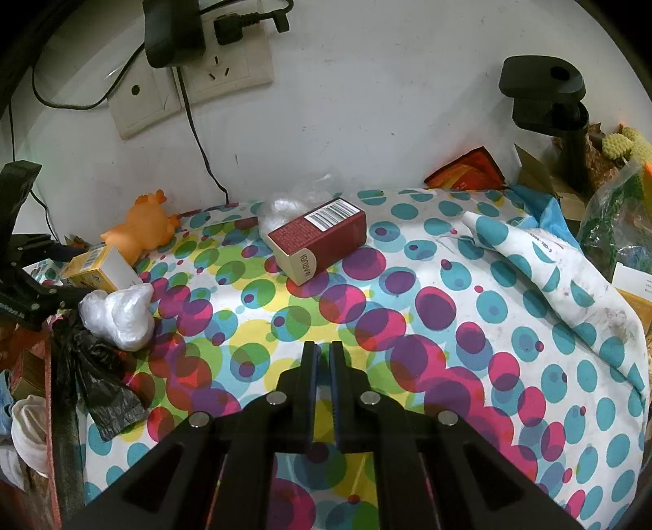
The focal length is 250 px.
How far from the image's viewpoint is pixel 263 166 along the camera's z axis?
0.217 meters

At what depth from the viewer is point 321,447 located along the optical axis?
0.099 metres

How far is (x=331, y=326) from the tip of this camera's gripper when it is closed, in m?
0.017

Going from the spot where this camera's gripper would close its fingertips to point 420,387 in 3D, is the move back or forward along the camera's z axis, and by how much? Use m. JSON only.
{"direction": "back", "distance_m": 0.018}

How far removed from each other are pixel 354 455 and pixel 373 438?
0.142 ft

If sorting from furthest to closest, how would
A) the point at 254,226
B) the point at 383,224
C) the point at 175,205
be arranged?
the point at 175,205 → the point at 254,226 → the point at 383,224

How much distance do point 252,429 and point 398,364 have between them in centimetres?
8.4

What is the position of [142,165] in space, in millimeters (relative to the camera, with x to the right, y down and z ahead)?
(-194, -125, 198)

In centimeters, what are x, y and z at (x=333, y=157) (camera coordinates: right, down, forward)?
(1.1, -11.4, 21.1)

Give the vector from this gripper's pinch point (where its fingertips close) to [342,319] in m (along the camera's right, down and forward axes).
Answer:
(0.011, -0.014, 0.015)

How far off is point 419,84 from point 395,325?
19.7 cm

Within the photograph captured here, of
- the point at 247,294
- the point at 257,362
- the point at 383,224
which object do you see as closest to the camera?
the point at 257,362

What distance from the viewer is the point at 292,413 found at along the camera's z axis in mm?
76

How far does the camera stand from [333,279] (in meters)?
0.164

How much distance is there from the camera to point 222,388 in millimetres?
123

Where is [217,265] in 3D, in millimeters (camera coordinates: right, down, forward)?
(-83, -13, 189)

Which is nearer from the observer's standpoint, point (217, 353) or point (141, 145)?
point (217, 353)

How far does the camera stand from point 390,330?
135 mm

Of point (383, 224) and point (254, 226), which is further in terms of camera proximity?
point (254, 226)

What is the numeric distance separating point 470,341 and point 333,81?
0.213 m

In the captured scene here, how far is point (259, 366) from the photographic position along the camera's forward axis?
5.14 inches

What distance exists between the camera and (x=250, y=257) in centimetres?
18.9

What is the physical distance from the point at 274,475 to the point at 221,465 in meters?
0.045

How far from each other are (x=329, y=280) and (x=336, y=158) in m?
0.123

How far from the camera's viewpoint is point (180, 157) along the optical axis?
19.9cm

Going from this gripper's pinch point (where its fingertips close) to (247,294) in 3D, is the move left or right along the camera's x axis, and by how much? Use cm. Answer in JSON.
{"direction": "left", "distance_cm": 5.1}

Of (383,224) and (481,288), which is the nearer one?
(481,288)
